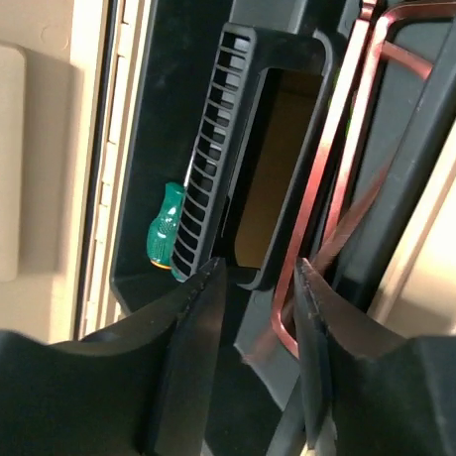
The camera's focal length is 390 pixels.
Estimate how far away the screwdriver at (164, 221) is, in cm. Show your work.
Actual span: about 6.1 cm
Opposite edges: (156, 266), (172, 182)
Apparent span = sqrt((172 - 156)^2 + (266 - 182)^2) = 86 px
Distance from the camera = focal length * actual span / apparent span = 390 * 6.1 / 86 = 27.7 cm
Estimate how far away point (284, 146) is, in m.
0.188
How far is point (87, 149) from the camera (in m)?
0.267
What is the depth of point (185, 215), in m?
0.201
